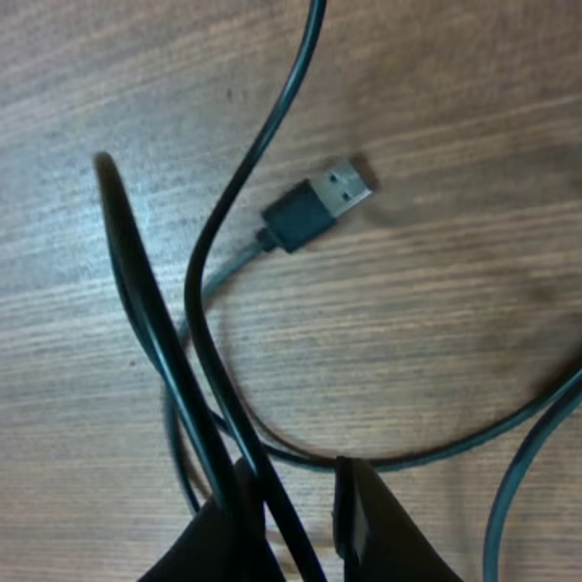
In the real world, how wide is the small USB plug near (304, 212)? 0.016 m
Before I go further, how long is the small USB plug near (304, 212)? 0.036 m
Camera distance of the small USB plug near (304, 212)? 0.154 m
